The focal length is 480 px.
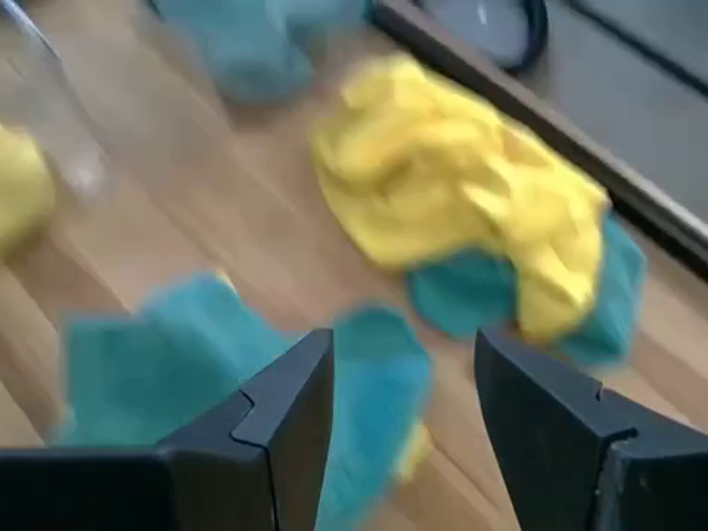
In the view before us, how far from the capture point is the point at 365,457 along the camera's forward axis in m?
0.269

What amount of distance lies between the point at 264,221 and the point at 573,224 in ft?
0.732

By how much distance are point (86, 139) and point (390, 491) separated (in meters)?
0.360

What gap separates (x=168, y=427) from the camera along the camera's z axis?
0.876ft

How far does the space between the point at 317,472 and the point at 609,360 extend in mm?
295

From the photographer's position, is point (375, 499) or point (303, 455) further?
point (375, 499)

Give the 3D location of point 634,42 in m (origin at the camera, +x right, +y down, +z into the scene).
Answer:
(0.973, -0.774, 1.617)

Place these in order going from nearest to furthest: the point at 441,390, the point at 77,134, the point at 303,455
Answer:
the point at 303,455, the point at 441,390, the point at 77,134

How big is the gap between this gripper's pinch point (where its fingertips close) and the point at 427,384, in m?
0.195

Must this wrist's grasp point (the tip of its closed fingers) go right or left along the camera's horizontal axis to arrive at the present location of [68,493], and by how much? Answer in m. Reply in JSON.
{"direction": "left", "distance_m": 0.034}

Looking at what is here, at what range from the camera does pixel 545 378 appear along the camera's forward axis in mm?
77

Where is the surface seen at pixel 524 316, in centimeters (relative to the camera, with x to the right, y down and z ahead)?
(11.5, 3.4, 31.8)

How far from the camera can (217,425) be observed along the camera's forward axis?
0.063m

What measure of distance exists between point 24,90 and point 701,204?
1616 mm

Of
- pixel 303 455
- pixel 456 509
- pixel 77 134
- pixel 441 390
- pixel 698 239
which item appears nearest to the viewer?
pixel 303 455

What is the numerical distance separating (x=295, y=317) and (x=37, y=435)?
180 mm

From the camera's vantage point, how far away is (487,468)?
303mm

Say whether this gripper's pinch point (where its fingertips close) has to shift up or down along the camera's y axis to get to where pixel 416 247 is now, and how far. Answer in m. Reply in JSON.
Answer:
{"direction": "up", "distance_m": 0.032}

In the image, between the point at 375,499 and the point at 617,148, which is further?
the point at 617,148

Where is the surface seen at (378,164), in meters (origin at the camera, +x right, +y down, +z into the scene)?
(0.017, -0.070, 0.332)

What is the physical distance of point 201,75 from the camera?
424 millimetres

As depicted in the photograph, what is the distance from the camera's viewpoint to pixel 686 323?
341 millimetres

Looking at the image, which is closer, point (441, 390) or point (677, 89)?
point (441, 390)

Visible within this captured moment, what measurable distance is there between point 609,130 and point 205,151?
1.449 m

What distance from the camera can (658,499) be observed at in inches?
1.94

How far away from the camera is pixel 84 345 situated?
28.5 cm

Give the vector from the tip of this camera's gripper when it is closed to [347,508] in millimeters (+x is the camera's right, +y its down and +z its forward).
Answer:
(-17, 112, 147)
